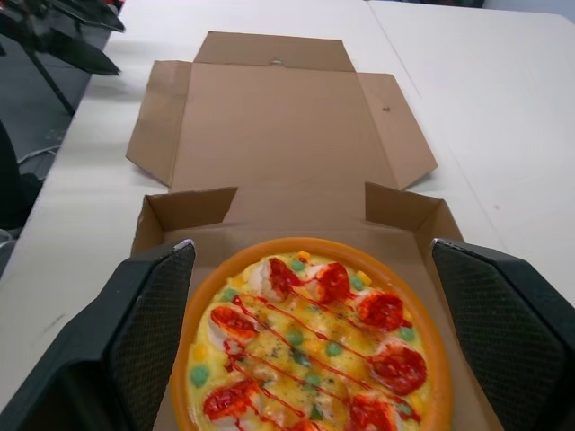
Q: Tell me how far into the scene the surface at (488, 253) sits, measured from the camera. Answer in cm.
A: 8.0 cm
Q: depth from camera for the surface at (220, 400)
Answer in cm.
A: 19.3 cm
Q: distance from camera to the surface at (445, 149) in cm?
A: 39.2 cm
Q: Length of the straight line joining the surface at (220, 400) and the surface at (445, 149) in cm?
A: 34.1 cm
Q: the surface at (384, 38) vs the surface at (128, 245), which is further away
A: the surface at (384, 38)
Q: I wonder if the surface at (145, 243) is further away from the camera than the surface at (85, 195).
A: no
